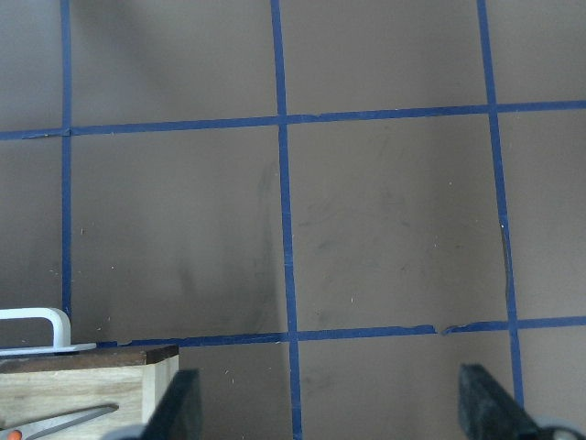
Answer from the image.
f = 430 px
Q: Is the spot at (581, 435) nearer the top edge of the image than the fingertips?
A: no
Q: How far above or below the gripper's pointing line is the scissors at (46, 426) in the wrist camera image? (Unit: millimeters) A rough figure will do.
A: down 125 millimetres
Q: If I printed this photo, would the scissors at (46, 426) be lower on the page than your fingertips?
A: yes
